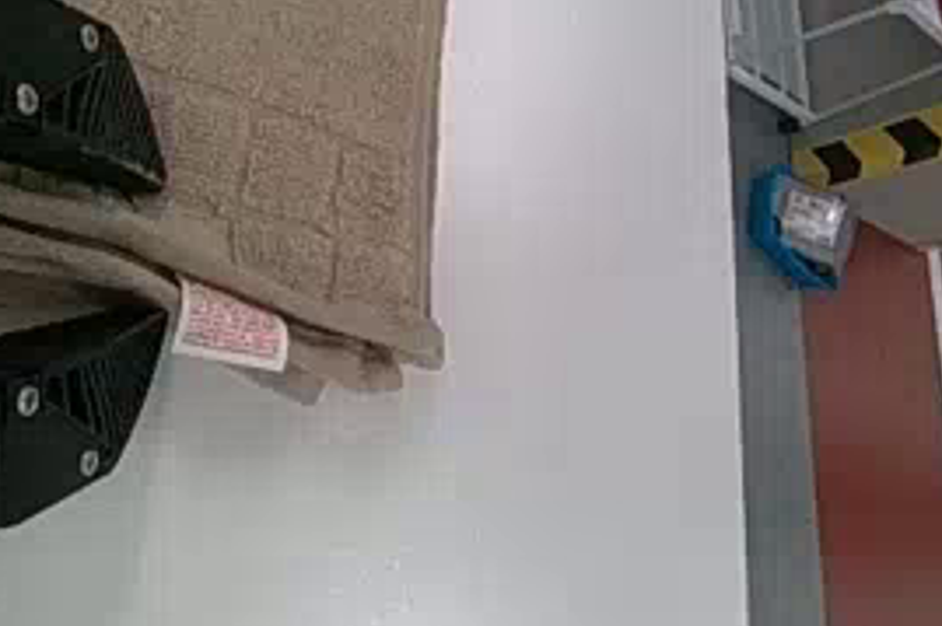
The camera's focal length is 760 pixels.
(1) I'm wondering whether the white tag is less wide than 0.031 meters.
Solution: Yes.
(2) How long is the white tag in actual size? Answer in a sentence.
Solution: It comes to about 0.030 meters.
